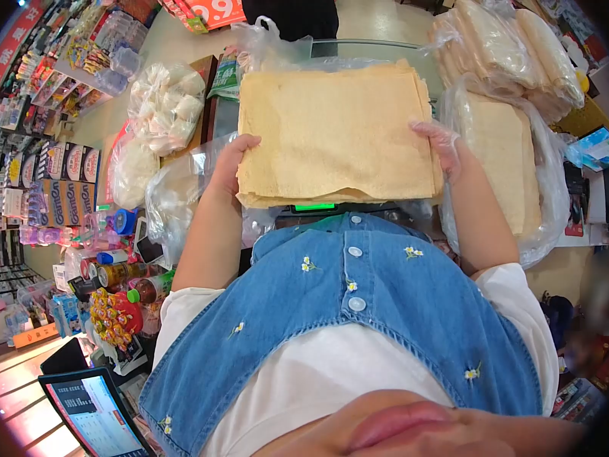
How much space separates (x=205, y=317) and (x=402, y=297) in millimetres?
215

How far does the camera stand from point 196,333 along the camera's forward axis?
21.0 centimetres

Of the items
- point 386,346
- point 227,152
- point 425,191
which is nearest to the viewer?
point 386,346

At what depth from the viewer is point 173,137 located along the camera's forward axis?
0.51 m

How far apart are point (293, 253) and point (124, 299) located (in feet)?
1.64

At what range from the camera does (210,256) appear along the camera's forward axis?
13.43 inches

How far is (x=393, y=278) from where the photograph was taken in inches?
9.41

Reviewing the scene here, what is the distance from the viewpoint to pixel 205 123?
23.08 inches

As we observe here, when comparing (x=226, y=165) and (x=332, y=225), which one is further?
(x=332, y=225)

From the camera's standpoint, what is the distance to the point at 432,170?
1.177 ft

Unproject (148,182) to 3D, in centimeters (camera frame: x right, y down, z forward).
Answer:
(-47.6, -13.8, 58.6)

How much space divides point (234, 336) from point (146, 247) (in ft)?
2.22

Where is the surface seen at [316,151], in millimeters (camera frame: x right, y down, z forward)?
(21, -136, 394)

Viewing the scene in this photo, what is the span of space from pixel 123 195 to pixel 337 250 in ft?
2.17

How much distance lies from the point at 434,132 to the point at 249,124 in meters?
0.31

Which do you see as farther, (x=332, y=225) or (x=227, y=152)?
(x=332, y=225)

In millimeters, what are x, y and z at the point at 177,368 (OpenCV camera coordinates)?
(-122, 136, 171)

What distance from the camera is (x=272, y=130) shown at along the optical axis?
377 mm

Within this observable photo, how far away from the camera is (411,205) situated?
47.4 cm

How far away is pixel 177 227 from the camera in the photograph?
55.4 centimetres

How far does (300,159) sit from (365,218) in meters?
0.16

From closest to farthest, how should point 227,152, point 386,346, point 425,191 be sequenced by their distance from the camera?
point 386,346
point 227,152
point 425,191

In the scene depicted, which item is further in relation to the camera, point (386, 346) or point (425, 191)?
point (425, 191)
